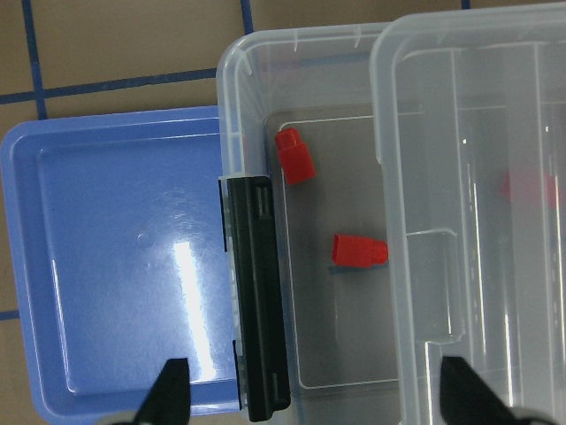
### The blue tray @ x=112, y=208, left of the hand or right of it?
left

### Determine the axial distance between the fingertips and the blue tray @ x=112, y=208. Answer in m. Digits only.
0.304

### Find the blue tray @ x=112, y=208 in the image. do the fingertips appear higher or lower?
lower

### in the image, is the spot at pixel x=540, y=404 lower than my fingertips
yes

